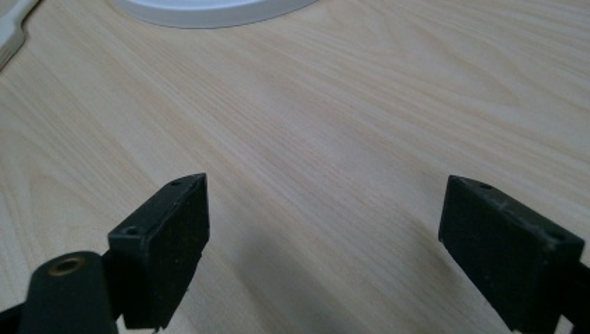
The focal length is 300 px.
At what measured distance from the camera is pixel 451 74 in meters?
0.145

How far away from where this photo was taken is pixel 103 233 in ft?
0.400

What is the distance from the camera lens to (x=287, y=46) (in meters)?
0.165

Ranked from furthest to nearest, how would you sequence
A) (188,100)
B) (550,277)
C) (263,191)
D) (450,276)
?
1. (188,100)
2. (263,191)
3. (450,276)
4. (550,277)

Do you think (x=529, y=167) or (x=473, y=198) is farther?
(x=529, y=167)

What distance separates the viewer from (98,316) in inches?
1.77

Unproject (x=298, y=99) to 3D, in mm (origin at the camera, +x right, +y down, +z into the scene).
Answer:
(2, -33, 146)

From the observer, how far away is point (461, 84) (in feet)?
0.465

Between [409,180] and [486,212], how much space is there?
0.163 feet

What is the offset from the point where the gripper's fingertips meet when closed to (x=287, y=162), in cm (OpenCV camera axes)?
(-1.2, -0.9, 1.8)

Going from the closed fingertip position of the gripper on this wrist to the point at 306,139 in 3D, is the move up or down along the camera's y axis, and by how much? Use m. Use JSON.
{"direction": "up", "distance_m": 0.019}

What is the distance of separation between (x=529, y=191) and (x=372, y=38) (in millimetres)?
104

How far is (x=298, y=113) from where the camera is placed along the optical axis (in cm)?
14.2

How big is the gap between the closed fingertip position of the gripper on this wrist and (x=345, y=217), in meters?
0.017

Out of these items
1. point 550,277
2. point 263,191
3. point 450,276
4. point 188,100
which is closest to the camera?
point 550,277

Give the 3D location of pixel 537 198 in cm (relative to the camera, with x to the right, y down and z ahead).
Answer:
(9.1, 1.2, 11.2)

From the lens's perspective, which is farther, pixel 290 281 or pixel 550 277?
pixel 290 281

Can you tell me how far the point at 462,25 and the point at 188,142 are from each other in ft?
0.507

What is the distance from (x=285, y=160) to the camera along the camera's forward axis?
13.0 centimetres

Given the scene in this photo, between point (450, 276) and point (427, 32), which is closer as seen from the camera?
point (450, 276)

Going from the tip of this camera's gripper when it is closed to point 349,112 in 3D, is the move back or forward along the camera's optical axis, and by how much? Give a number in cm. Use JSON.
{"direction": "forward", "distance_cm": 2.7}

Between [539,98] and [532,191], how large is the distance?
1.91 inches

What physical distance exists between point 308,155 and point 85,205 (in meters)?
0.098

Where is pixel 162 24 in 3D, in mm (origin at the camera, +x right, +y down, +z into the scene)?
(-81, -88, 185)

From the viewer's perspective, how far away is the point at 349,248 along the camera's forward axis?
0.110 meters

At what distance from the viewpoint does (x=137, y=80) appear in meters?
0.164
